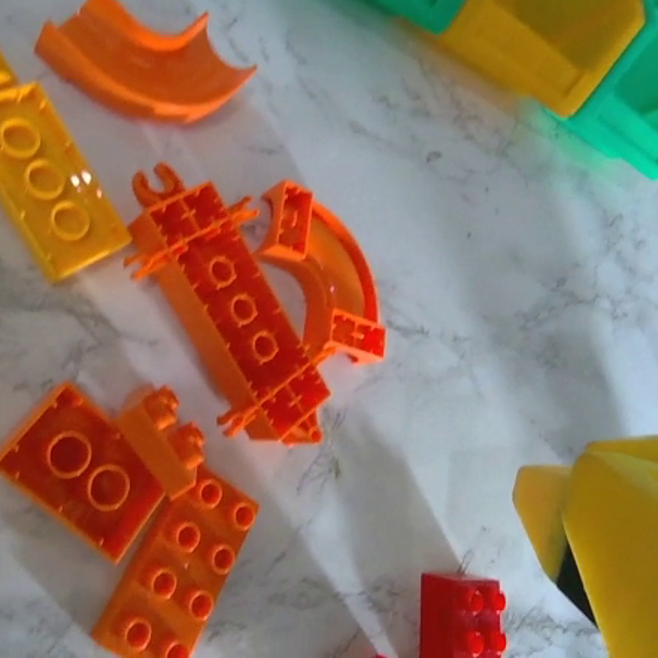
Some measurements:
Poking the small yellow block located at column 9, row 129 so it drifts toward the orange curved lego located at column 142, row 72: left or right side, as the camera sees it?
Left

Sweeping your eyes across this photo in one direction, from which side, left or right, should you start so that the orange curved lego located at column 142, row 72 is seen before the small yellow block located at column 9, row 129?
Right

